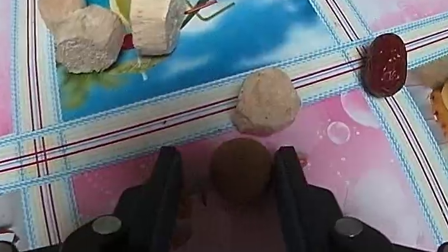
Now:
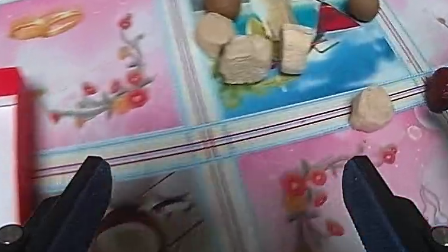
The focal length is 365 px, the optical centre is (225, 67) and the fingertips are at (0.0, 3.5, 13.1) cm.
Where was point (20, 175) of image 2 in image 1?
out of view
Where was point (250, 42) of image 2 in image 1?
[81, 19]
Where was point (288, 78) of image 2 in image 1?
[151, 61]
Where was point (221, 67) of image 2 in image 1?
[58, 53]
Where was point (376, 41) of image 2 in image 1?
out of view
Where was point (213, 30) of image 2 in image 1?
[55, 4]
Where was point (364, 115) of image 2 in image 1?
[249, 114]
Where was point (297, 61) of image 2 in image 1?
[154, 37]
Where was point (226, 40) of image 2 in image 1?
[66, 17]
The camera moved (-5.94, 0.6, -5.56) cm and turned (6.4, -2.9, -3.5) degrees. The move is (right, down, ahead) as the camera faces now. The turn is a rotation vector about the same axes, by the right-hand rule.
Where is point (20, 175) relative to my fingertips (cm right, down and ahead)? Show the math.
In image 1: out of view, so can't triangulate
Estimated depth ≈ 13.7 cm
Right of the camera ≈ -9.0 cm
Down from the camera ≈ 4.7 cm
From the fingertips = (right, down, depth) - fingertips = (-9.0, 4.7, 13.7) - (0.0, 3.5, 13.1) = (-9.0, 1.2, 0.6) cm
If I closed now, would that point be between the fingertips? no
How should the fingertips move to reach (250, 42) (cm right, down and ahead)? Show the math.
In image 1: (81, 19)
Lens distortion: significant, but it mostly cancels in the depth
With the camera's turn undone = (81, 19) rotated by (-6.4, 2.9, 3.5) degrees = (105, 53)
Parallax in x = 105 - 250 = -145 px
Pixels from centre = 105 - 225 = -120 px
Depth = (focal length · move right - pixels from centre · move ahead) / parallax = (365 · (-5.94) - (-120) · (-5.56)) / (-145) = (-2168.1 - 667.2) / (-145) = -2835.3 / (-145) = 19.6 cm
Right of the camera = (x - centre x) · depth / focal length = (250 - 225) · 19.6 / 365 = 1.3 cm
Down from the camera = (y - centre y) · depth / focal length = (42 - 67) · 19.6 / 365 = -1.3 cm
From the fingertips = (right, down, depth) - fingertips = (1.3, -1.3, 19.6) - (0.0, 3.5, 13.1) = (1.3, -4.8, 6.5) cm
If I closed now, would that point be between the fingertips? no
